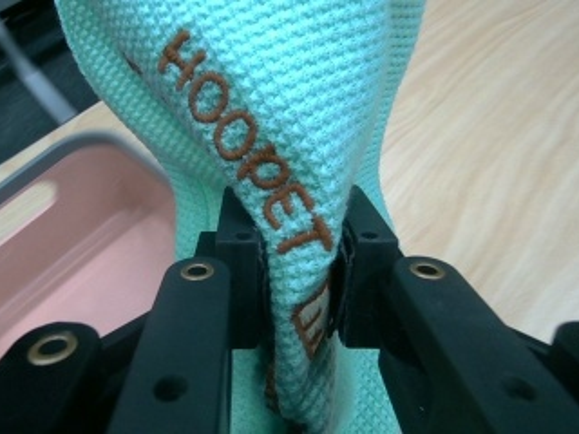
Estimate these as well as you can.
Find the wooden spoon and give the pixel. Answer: This photo doesn't show any wooden spoon.
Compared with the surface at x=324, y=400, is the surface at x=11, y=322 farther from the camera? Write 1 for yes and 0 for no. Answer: 1
